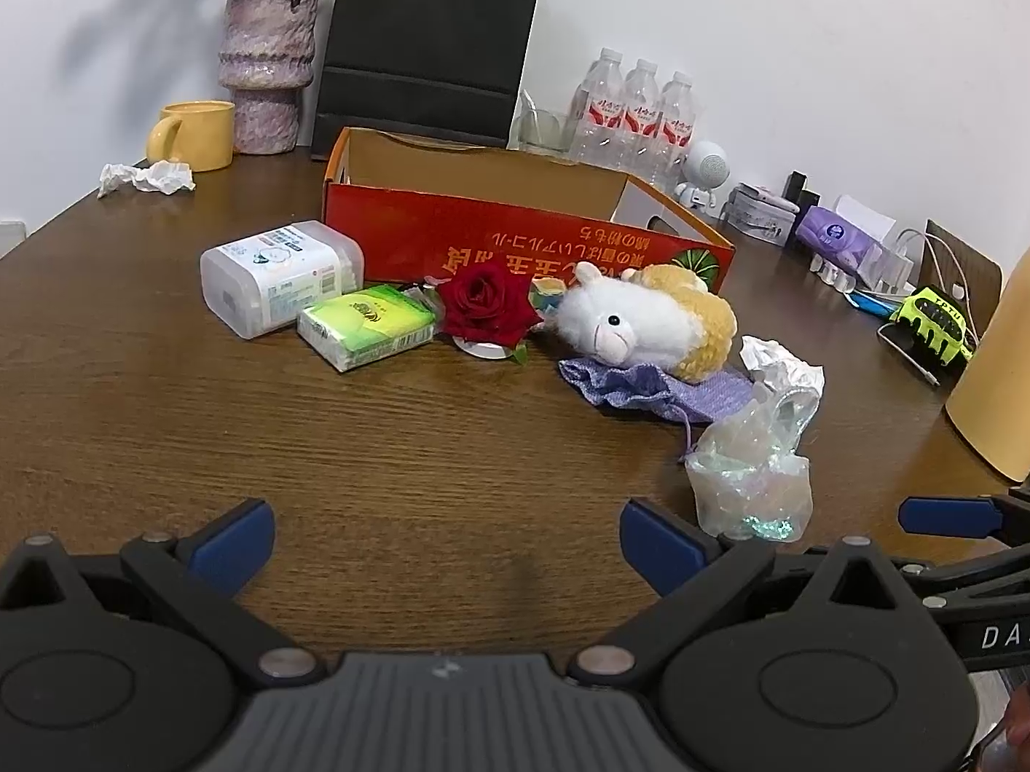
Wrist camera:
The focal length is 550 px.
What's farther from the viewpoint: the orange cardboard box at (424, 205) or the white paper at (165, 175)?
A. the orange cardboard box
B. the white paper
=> B
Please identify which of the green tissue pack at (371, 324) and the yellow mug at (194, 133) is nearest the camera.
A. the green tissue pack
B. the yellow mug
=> A
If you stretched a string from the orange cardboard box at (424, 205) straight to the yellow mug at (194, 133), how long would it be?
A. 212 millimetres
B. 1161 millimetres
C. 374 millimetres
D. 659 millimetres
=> C
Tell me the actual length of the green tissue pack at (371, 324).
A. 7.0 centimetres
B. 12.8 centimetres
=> A
